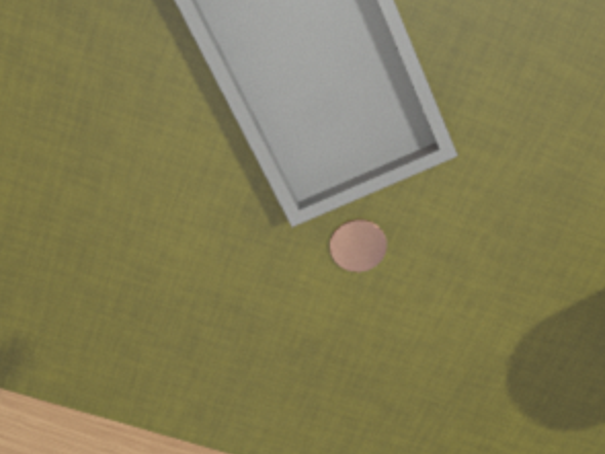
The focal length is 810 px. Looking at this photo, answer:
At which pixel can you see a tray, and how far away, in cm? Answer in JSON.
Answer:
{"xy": [310, 54], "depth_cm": 32.3}

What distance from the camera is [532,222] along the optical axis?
358 millimetres

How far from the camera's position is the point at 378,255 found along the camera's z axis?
0.362 meters

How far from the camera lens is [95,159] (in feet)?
1.131

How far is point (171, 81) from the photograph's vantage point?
13.03 inches

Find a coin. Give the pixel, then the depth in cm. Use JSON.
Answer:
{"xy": [357, 245], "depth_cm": 36.0}

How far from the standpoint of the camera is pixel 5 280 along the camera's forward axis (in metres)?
0.368
